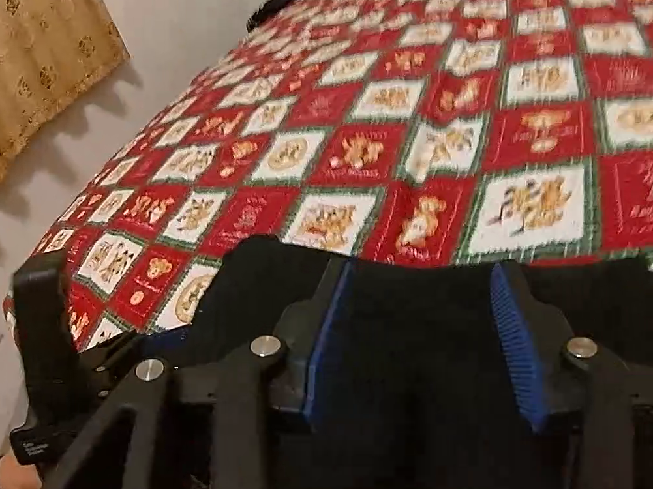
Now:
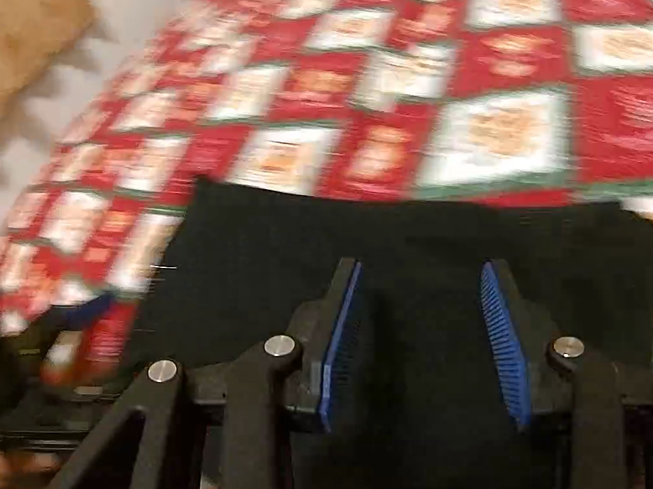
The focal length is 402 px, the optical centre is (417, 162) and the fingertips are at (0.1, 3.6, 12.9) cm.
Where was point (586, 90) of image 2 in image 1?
[609, 164]
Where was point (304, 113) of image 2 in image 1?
[347, 180]
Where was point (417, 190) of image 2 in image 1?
[460, 257]
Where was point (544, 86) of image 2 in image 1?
[571, 160]
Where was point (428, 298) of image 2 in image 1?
[456, 338]
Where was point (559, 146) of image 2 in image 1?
[585, 217]
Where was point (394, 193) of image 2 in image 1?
[439, 259]
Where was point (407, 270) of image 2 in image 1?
[437, 315]
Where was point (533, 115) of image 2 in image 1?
[561, 188]
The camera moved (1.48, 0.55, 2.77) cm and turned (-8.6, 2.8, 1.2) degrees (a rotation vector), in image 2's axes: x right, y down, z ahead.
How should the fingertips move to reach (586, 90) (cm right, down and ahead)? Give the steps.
Match in image 1: (609, 164)
Lens distortion: too large to triangulate
Depth by eye ~ 23.6 cm
Right of the camera ~ 10.7 cm
Down from the camera ~ -4.6 cm
From the fingertips = (right, down, depth) - fingertips = (10.7, -4.6, 23.6) - (0.1, 3.6, 12.9) = (10.6, -8.2, 10.7) cm
If I closed now, would that point be between the fingertips? no
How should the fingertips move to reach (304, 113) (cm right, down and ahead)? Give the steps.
Match in image 1: (347, 180)
Lens distortion: too large to triangulate
Depth by eye ~ 33.7 cm
Right of the camera ~ -9.8 cm
Down from the camera ~ -4.3 cm
From the fingertips = (right, down, depth) - fingertips = (-9.8, -4.3, 33.7) - (0.1, 3.6, 12.9) = (-9.9, -7.9, 20.8) cm
If I closed now, would that point be between the fingertips? no
